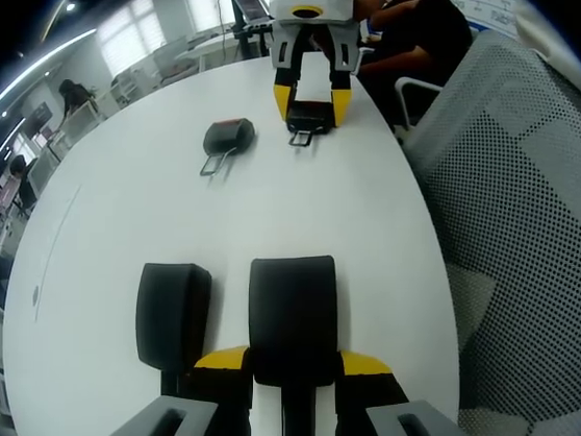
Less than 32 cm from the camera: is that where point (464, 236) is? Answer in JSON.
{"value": true}
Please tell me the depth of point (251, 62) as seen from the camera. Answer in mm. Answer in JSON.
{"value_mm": 496}
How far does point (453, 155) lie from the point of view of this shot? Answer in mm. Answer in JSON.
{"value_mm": 167}
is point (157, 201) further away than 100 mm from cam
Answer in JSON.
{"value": true}
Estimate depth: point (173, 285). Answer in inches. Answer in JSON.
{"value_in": 4.8}
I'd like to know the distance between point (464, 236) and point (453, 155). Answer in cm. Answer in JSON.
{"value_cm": 7.8}
